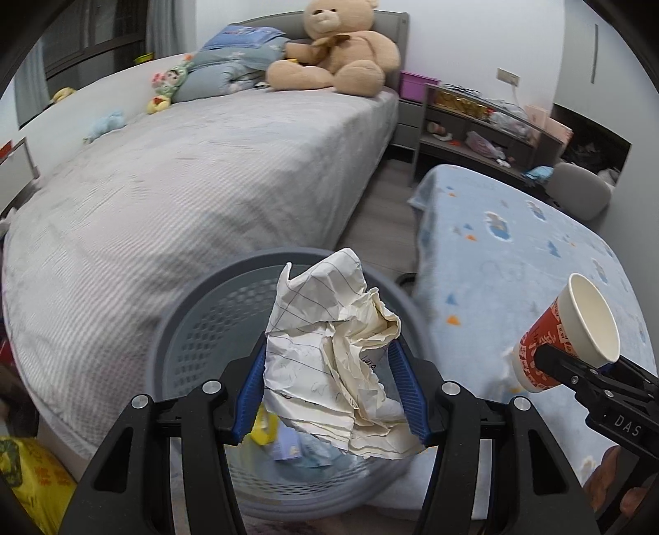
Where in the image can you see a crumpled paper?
(334, 350)

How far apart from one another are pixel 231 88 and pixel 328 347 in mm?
1504

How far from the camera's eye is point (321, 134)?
1.585 feet

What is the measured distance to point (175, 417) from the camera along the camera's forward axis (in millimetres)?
61

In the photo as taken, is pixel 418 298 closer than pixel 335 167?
Yes

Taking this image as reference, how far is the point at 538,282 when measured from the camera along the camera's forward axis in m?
0.298

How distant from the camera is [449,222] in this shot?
0.371m

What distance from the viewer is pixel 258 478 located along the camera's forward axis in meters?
0.186

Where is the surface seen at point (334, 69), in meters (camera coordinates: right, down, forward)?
(0.019, -1.185, 1.056)

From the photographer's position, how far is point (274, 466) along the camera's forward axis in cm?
30.9

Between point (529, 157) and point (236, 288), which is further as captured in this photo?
point (529, 157)

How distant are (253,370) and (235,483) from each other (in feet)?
0.487

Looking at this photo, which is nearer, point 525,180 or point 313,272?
point 313,272

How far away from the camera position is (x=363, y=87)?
2.716ft

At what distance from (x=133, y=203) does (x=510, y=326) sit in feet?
1.713

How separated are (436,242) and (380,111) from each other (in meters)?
0.896

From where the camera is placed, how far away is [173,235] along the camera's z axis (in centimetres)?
23.8

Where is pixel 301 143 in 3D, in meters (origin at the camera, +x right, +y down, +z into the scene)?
(-0.056, -0.263, 0.434)
